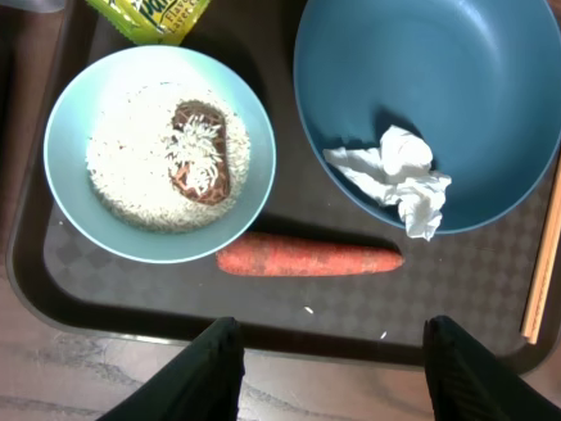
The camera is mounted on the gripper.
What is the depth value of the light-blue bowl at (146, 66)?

roughly 9.5 inches

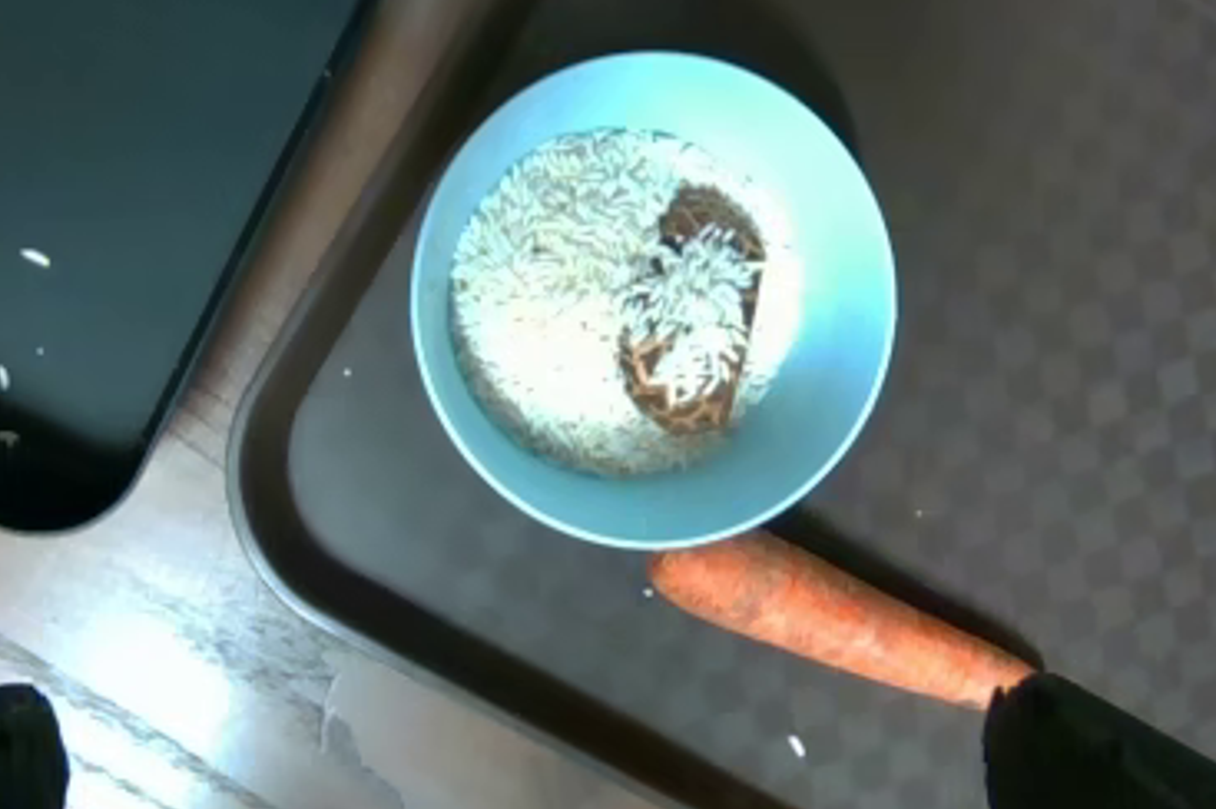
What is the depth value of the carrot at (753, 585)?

roughly 11.3 inches

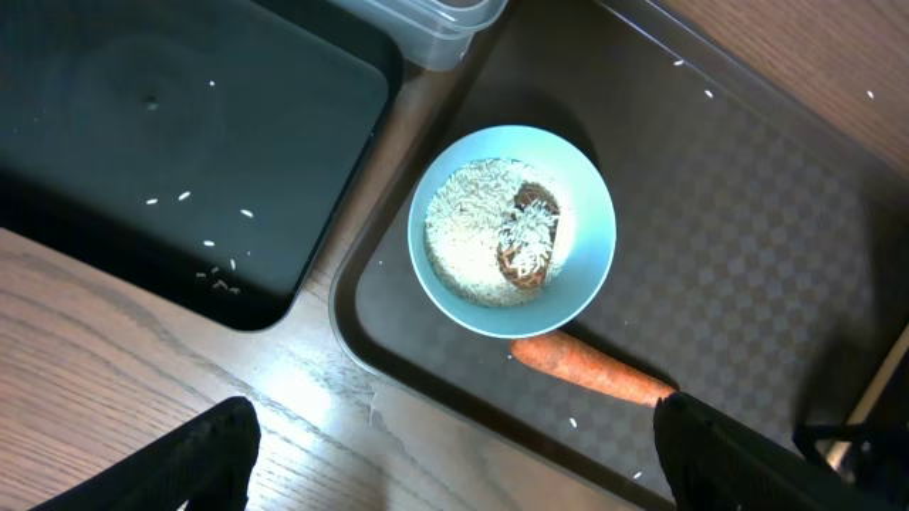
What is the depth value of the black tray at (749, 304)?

roughly 13.1 inches

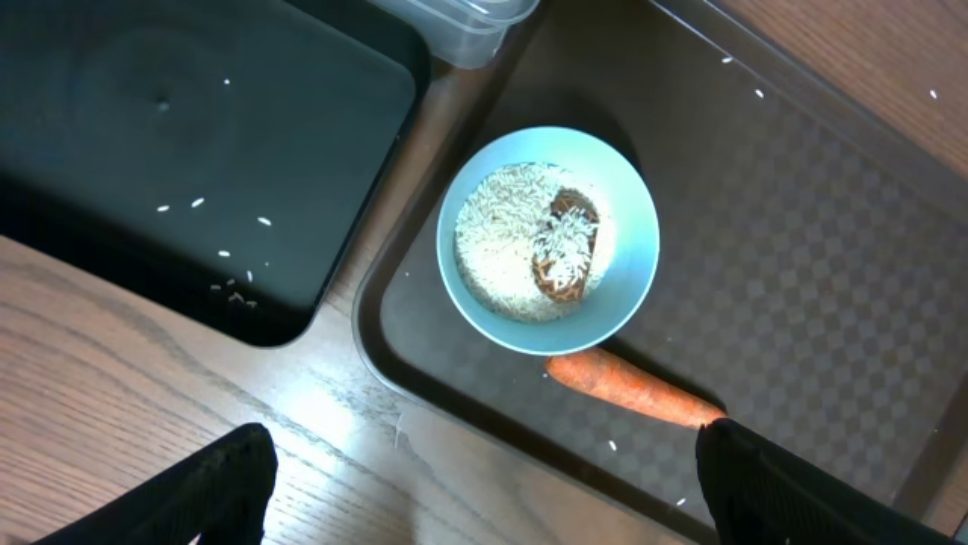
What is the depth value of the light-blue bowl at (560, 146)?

roughly 10.9 inches

